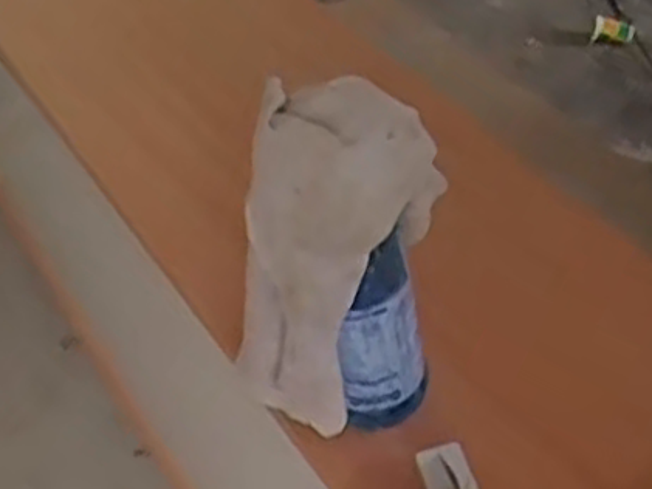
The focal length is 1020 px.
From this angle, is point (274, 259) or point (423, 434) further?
point (423, 434)

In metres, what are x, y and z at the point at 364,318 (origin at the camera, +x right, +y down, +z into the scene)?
(0.020, 0.037, 0.511)

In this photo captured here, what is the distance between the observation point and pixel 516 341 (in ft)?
2.064

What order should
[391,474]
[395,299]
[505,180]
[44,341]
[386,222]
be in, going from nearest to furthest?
[386,222] < [395,299] < [391,474] < [505,180] < [44,341]

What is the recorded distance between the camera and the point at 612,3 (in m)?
2.412

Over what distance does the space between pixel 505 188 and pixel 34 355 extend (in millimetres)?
1459

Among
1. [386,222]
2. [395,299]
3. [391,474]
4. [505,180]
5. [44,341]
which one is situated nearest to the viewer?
[386,222]

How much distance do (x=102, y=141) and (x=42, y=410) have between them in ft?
4.110

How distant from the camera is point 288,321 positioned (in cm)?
49.7

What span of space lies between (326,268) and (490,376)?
186 millimetres

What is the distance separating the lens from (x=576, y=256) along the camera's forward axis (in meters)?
0.675

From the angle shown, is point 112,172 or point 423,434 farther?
point 112,172

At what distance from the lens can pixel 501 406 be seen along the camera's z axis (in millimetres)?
593

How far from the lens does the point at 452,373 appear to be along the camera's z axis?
0.610 m

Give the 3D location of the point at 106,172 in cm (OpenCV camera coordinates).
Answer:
(-16.9, -5.5, 80.1)

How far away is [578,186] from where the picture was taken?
2.086 m

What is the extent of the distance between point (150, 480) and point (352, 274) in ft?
3.944

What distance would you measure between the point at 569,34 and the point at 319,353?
2004 millimetres

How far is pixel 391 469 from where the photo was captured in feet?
1.884

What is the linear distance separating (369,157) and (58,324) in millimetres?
1648

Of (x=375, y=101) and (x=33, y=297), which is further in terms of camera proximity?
(x=33, y=297)

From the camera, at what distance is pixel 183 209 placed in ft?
2.471

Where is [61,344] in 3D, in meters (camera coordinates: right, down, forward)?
(-0.505, 0.192, 1.975)
